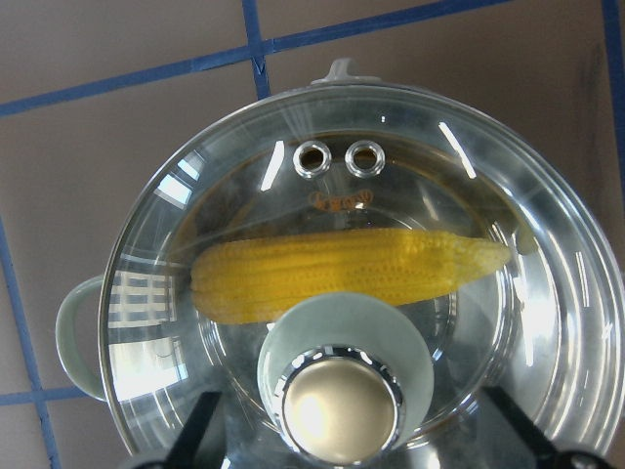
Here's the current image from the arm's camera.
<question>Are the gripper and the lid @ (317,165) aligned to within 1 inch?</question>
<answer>nope</answer>
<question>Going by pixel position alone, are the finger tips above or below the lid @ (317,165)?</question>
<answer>below</answer>
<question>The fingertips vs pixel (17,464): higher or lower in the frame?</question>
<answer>higher</answer>
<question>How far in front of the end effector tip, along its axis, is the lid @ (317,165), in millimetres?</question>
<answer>roughly 79 millimetres</answer>
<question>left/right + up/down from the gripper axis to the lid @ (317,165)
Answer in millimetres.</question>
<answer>11 millimetres left, 87 millimetres up</answer>
